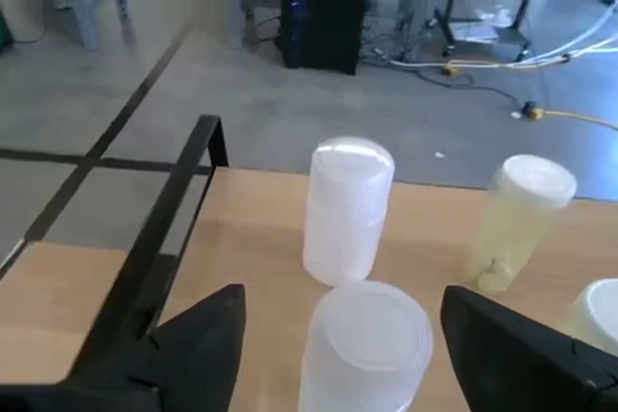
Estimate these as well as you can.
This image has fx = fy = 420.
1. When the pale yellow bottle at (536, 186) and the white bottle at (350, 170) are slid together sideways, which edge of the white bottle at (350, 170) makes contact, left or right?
right
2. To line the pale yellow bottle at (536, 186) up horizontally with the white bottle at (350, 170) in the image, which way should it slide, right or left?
left
